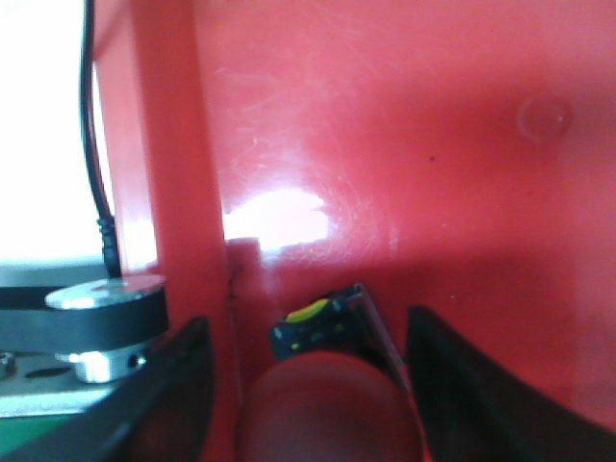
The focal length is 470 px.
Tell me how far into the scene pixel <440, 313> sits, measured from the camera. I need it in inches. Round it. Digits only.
7
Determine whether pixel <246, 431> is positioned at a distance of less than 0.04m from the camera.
No.
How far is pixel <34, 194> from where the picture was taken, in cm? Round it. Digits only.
18
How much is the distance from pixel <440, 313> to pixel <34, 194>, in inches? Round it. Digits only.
6
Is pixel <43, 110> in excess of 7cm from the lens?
Yes.
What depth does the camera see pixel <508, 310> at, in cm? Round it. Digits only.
16
